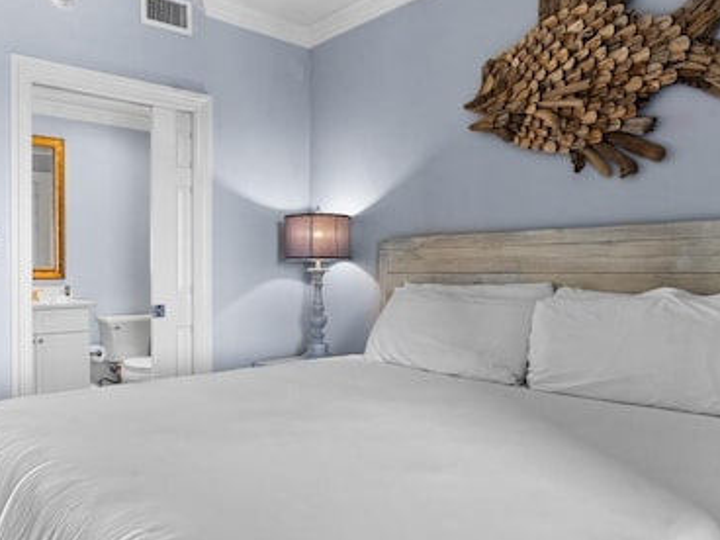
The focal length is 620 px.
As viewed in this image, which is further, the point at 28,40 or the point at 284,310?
the point at 284,310

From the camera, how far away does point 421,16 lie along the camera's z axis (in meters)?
3.13

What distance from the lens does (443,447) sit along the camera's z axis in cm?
138

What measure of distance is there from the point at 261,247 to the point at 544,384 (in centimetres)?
197

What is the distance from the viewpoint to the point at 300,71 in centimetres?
375

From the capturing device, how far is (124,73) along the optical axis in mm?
2961

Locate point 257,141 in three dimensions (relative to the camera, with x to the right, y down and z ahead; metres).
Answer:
(-0.60, -0.74, 3.54)

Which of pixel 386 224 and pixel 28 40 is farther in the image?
pixel 386 224

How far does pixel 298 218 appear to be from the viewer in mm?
3355

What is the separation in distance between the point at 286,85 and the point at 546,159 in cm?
174

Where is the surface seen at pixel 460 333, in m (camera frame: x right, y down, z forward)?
(0.38, 0.24, 2.39)

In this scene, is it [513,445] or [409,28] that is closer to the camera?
[513,445]

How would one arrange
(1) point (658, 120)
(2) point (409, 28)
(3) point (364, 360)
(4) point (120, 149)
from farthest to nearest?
(4) point (120, 149) → (2) point (409, 28) → (3) point (364, 360) → (1) point (658, 120)

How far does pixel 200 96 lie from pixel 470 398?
221 centimetres

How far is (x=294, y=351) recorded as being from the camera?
3.75 m

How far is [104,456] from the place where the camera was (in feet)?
4.26

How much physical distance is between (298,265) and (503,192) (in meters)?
1.43

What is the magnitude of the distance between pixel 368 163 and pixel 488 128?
822 millimetres

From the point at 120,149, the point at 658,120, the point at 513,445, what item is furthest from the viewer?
the point at 120,149

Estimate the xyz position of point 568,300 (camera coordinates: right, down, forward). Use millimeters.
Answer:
(711, 105, 2186)

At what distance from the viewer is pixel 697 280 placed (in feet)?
6.99

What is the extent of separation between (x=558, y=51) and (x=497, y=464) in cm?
180

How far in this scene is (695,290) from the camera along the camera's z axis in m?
2.13
